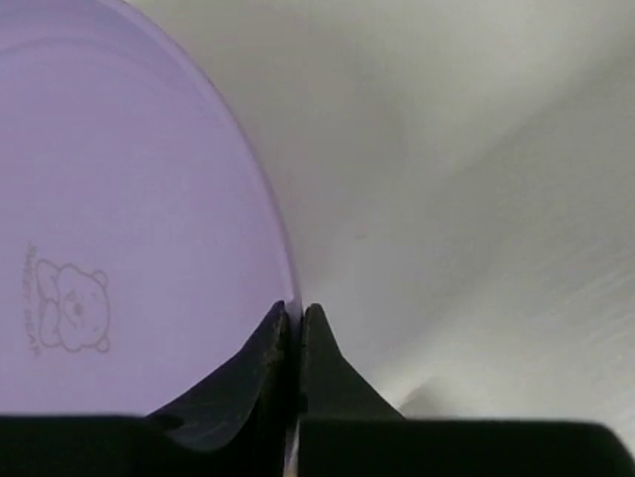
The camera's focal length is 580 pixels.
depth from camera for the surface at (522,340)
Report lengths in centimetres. 21.7 cm
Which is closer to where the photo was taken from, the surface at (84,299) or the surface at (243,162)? the surface at (243,162)
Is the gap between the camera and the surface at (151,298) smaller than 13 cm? nope
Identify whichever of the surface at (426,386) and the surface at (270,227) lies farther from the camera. the surface at (426,386)
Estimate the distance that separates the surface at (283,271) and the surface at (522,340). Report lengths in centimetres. 10.7 cm
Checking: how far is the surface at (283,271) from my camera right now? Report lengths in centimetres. 16.2 cm
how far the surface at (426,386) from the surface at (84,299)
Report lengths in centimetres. 13.0 cm
